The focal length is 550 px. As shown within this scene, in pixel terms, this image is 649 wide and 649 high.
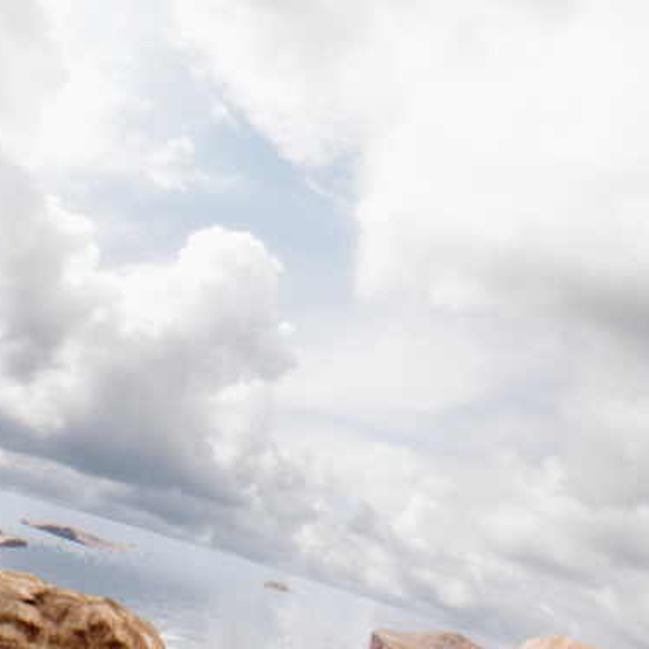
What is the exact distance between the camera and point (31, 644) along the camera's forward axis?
8.88 meters

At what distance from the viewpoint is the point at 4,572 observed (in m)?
10.9

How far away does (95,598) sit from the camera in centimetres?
1072

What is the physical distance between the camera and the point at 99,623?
32.5ft

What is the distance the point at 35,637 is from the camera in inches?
357

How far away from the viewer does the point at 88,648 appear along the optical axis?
30.8ft

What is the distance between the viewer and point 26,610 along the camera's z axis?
938cm

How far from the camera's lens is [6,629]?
29.2ft
